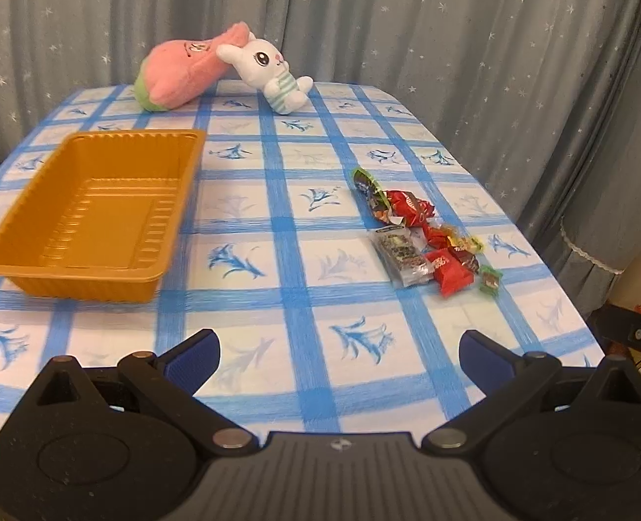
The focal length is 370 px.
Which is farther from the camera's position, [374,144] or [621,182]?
[621,182]

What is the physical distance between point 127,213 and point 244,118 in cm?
32.4

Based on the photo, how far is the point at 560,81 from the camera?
92.7 centimetres

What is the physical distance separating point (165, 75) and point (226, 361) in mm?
517

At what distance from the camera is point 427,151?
0.627 meters

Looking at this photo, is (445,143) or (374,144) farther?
(445,143)

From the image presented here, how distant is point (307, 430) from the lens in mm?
264

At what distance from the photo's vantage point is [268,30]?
75.5 centimetres

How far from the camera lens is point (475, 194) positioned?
1.806ft

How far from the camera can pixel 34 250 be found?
0.322 m

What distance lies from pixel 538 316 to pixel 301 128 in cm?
49.0

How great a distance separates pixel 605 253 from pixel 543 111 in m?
0.596

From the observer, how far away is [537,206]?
1360 millimetres

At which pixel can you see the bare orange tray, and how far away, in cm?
(98, 211), 40.6 cm

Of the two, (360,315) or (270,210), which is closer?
(360,315)

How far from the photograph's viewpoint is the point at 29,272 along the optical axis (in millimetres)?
251

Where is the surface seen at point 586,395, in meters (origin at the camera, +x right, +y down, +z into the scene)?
(0.059, 0.031, 0.062)

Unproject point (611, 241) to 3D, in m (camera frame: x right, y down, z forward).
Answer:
(1.087, -0.056, 1.060)
